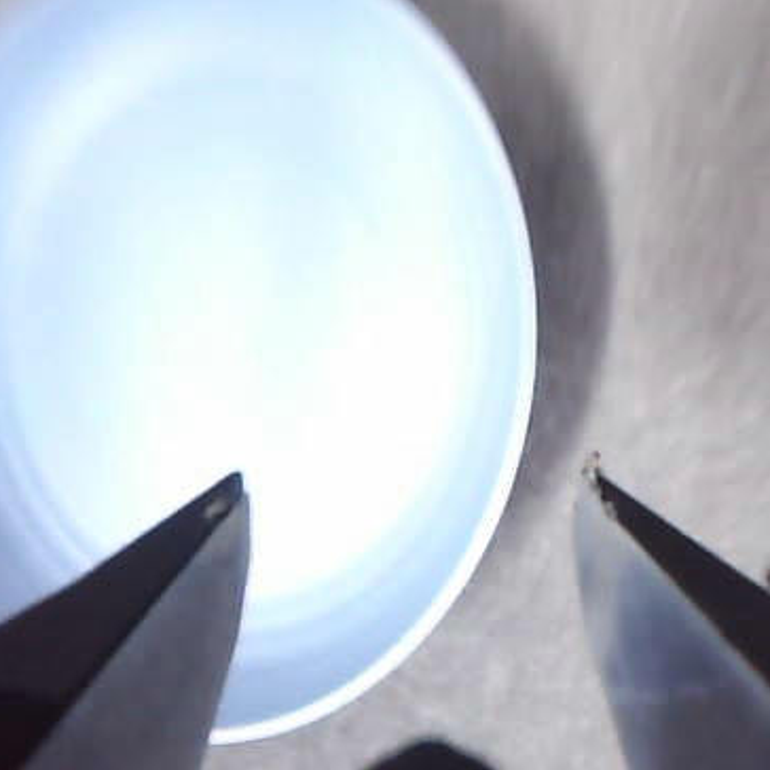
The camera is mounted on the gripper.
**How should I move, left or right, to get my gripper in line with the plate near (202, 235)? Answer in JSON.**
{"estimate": "left"}

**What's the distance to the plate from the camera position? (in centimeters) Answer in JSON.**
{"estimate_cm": 26.2}

